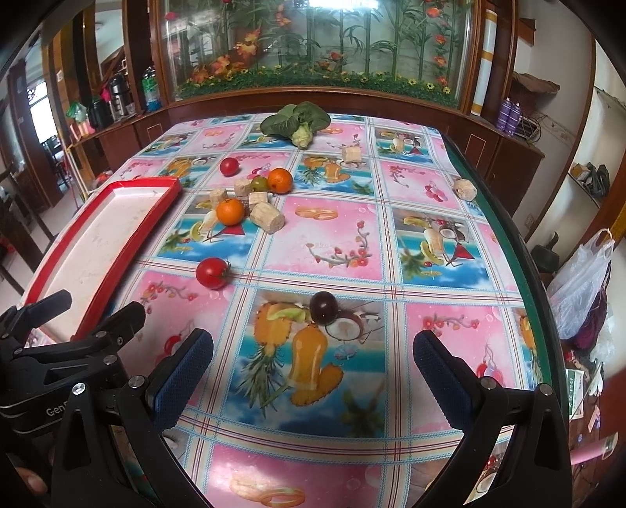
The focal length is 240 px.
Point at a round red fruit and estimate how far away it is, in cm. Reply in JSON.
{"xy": [211, 272], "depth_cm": 20.7}
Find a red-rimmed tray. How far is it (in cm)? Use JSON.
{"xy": [118, 231], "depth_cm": 27.6}
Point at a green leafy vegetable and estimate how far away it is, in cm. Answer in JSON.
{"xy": [294, 122], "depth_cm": 39.4}
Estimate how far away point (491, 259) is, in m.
0.249
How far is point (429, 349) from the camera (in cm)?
8.7
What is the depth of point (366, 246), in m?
0.261
